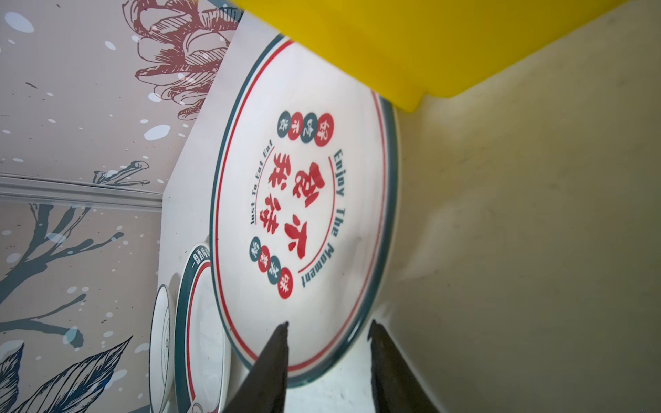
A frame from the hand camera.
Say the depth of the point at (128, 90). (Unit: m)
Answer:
0.373
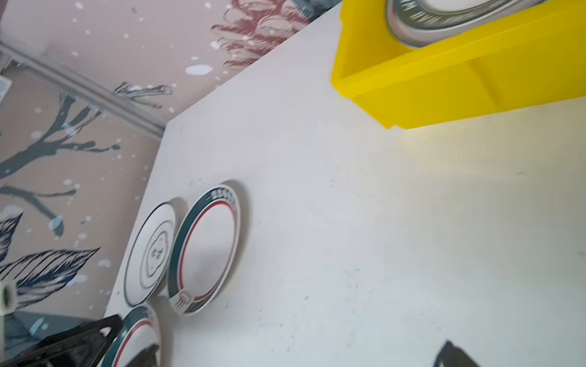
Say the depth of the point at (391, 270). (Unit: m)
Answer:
0.299
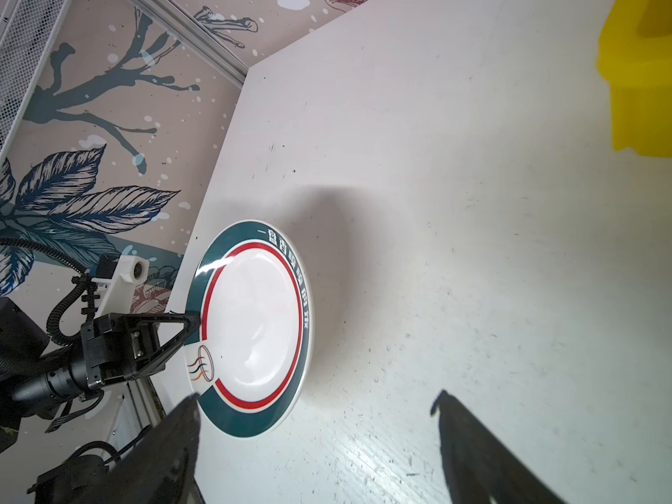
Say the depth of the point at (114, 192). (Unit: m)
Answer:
0.582
